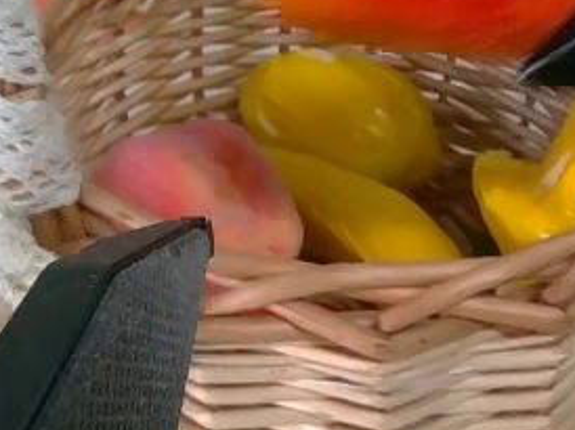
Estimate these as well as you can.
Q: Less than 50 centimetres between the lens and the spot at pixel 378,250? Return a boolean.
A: true
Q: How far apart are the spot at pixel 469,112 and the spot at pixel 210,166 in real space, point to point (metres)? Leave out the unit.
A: 0.114
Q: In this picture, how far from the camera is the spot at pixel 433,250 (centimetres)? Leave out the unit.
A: 24.9
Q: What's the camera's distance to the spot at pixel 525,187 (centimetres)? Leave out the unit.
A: 21.0
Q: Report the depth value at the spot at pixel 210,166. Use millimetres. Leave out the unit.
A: 242
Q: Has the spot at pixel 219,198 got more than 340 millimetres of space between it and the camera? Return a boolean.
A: false
